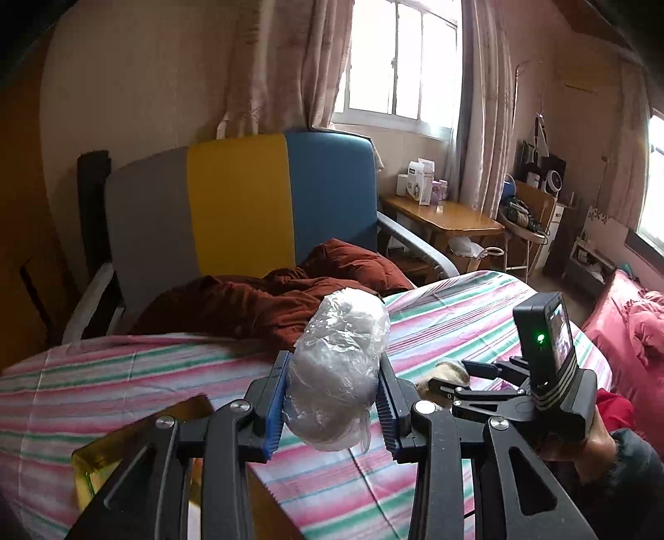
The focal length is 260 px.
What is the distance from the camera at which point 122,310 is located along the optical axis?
0.801 meters

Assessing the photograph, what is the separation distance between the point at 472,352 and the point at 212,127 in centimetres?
122.3

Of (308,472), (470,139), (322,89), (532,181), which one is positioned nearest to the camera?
(308,472)

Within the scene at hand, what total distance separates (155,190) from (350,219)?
778mm

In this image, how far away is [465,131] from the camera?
121.7 cm

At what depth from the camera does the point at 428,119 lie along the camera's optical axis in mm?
1266

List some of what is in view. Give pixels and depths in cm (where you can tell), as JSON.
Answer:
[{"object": "bed", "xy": [145, 386], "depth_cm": 33.9}, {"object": "crinkled clear plastic bag", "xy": [338, 366]}]

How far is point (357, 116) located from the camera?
1.119m

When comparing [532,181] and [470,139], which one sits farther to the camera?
[532,181]

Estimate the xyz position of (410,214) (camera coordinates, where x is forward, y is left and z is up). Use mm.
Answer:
(1110, -371, 352)

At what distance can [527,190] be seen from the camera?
1560mm

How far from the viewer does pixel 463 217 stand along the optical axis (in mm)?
1156

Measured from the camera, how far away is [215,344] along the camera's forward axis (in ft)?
1.433

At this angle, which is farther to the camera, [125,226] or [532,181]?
[532,181]

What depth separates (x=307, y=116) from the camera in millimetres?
888

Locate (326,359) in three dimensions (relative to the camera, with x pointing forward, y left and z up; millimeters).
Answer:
(93, 1, -25)

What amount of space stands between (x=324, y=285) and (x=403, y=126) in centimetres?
123.7

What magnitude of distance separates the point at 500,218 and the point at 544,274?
3.323ft
